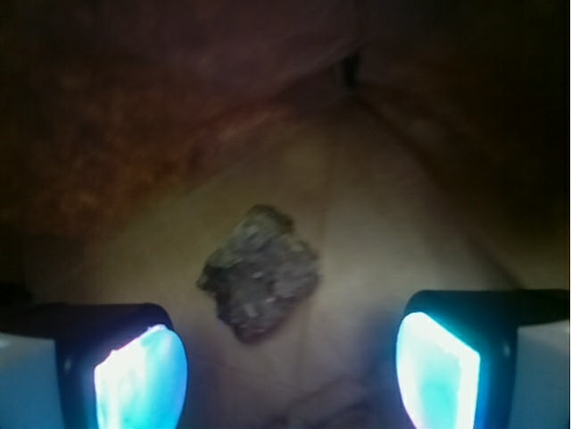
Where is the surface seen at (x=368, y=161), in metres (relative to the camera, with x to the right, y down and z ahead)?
(0.034, -0.020, 0.103)

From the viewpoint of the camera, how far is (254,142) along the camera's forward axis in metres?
0.11

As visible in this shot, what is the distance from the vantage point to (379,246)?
0.307 feet

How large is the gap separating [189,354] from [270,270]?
1.70 inches

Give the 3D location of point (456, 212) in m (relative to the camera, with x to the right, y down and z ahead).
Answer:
(0.060, -0.002, 0.093)

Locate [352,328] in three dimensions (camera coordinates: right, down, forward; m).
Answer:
(0.025, 0.033, 0.088)

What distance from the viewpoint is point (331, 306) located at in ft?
0.30

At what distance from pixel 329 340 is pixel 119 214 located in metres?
0.09

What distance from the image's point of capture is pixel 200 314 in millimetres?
96

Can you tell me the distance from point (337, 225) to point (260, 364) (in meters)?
0.05

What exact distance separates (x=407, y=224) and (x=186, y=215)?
76mm

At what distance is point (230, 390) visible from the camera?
87mm

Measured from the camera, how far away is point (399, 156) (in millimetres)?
102

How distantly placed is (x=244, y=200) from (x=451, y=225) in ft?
0.23

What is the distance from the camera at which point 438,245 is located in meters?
0.09

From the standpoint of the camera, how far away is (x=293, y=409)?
83 millimetres

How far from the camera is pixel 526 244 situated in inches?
3.39

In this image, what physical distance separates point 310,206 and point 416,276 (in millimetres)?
40
